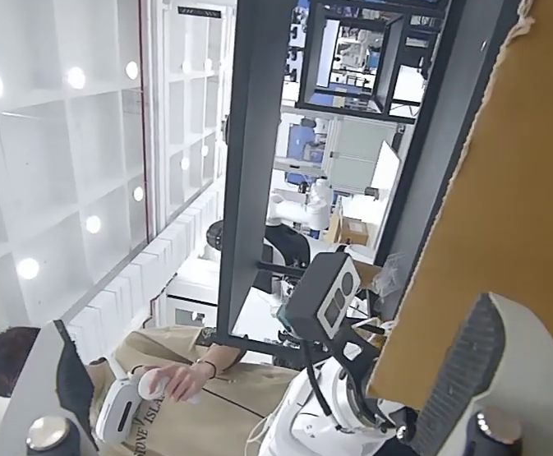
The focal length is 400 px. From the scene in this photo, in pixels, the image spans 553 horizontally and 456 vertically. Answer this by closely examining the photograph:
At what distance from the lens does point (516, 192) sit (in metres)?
0.164

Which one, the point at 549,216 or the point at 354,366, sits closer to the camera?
the point at 549,216

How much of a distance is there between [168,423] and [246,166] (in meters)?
0.623

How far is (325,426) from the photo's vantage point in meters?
0.365

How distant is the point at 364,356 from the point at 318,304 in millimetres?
73

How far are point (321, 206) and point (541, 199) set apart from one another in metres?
1.353

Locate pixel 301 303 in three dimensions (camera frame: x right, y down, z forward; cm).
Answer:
(1.6, 5.4, 27.1)

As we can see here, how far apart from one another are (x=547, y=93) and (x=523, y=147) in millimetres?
21

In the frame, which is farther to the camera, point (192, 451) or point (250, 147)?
point (192, 451)

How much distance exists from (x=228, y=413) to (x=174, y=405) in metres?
0.127

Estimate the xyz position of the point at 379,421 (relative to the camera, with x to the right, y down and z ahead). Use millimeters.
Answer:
(82, 157, 303)

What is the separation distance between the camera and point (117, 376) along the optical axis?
970 millimetres

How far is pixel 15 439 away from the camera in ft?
0.252

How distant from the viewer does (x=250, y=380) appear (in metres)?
0.943

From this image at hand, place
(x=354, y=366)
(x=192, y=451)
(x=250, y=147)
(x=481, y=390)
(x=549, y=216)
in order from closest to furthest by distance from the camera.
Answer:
(x=481, y=390) < (x=549, y=216) < (x=354, y=366) < (x=250, y=147) < (x=192, y=451)

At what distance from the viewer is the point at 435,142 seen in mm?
689

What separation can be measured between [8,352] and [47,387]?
1065 mm

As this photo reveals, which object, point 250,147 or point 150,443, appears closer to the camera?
point 250,147

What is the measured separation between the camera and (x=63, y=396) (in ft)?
0.284

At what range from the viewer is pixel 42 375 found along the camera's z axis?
0.294ft

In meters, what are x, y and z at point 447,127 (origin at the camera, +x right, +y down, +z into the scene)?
(0.265, -0.153, 0.629)

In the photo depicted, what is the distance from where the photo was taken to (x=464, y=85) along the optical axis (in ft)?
1.934

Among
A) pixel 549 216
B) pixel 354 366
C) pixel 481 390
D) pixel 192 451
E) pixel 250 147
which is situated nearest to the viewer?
pixel 481 390
